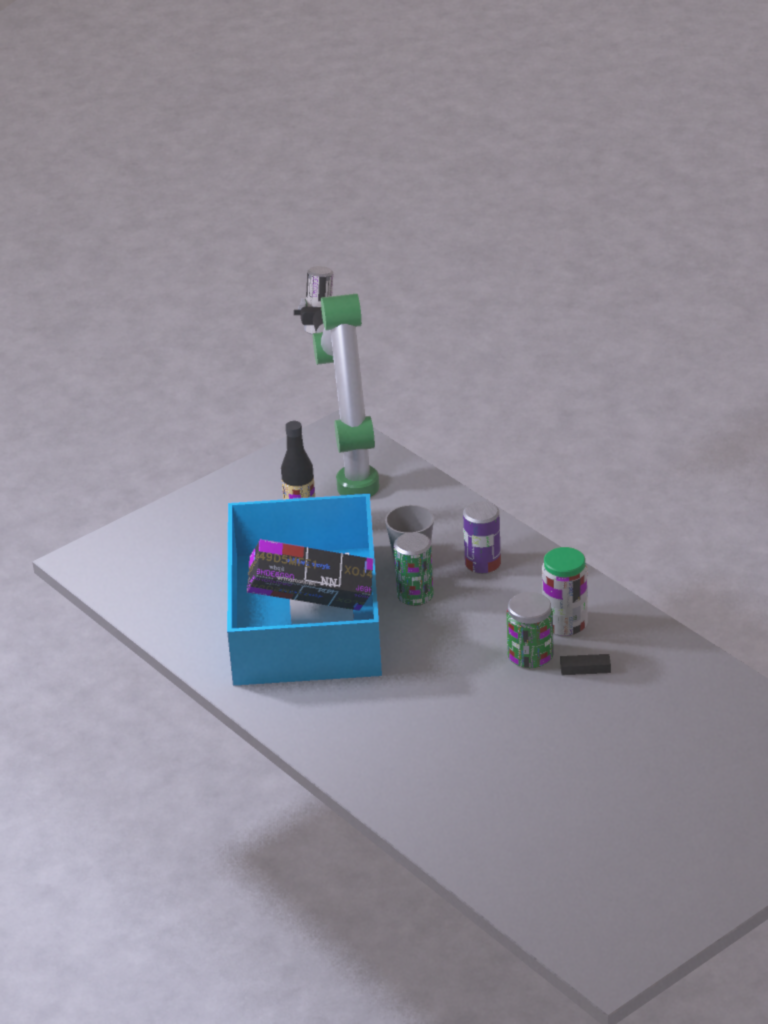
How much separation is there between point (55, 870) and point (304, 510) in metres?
1.024

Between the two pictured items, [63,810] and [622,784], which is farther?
[63,810]

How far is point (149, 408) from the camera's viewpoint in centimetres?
670.3

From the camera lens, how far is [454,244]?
7.299 metres

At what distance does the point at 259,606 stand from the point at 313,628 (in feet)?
0.863

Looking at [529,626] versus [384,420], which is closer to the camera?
[529,626]

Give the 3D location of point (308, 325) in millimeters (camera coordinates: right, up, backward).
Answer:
(-154, 380, -5381)

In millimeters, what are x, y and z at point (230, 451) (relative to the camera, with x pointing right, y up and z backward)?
(-379, 150, -6529)

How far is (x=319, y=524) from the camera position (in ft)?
15.943

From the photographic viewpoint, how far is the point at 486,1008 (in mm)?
4978

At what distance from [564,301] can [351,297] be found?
2195mm

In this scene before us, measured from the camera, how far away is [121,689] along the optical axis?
579.8 centimetres

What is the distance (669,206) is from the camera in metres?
7.414

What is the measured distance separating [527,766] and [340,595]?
1.503 ft

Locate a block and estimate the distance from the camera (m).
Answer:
[585, 664], 4.563 m

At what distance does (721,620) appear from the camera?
5894 mm

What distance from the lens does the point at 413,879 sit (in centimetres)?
527.0

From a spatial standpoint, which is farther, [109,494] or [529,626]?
[109,494]
